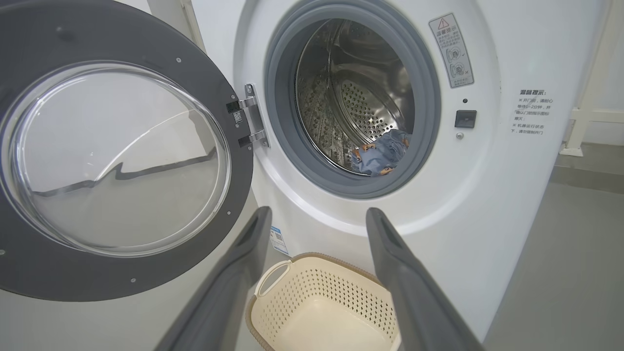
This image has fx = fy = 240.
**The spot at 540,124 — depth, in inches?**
9.3 inches

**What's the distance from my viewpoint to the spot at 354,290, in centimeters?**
55.5 centimeters

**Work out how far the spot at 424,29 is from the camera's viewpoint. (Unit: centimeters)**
27.1 centimeters

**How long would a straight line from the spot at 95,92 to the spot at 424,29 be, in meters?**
0.465 meters

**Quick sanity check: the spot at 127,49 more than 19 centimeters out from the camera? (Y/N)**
Y

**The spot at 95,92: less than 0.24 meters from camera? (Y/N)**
N

